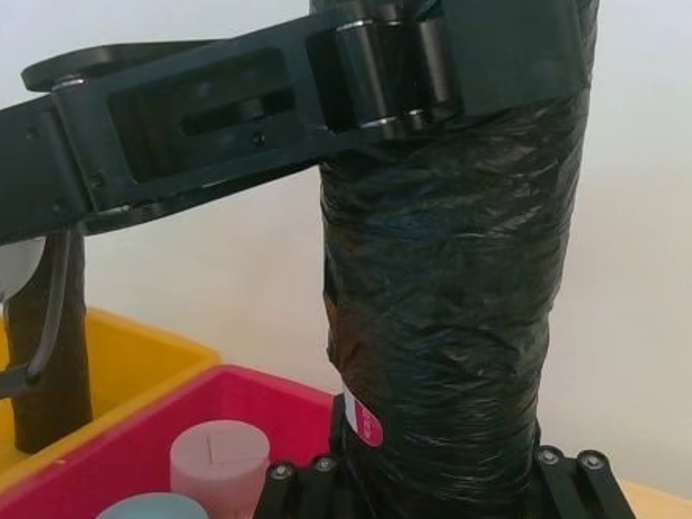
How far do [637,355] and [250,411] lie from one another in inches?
10.31

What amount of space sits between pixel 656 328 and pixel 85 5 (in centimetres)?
51.3

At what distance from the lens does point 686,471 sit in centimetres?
39.6

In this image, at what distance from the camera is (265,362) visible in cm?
54.4

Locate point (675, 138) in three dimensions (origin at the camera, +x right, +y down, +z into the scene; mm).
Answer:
(198, -73, 356)

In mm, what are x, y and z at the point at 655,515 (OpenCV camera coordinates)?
(170, 141, 321)

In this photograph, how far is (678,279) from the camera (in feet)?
1.222

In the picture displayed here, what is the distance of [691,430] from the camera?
0.389m

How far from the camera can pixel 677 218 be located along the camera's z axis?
365 millimetres

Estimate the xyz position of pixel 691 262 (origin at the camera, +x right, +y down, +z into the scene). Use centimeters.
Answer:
(21.5, 0.2, 36.7)

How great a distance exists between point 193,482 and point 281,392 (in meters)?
0.110

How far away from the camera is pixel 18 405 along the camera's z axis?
0.423m

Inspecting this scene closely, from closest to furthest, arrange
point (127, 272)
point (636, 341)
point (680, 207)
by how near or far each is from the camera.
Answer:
point (680, 207), point (636, 341), point (127, 272)

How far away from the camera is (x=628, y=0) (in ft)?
1.153

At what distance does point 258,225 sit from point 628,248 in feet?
0.930

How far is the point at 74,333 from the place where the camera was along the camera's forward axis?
41.8 cm

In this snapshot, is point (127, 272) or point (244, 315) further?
point (127, 272)

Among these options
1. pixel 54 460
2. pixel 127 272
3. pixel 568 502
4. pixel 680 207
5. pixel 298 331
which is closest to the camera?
pixel 568 502

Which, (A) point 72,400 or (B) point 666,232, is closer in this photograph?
(B) point 666,232

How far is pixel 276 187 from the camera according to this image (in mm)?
494

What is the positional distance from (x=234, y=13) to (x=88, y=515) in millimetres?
353

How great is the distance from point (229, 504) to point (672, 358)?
0.940 ft
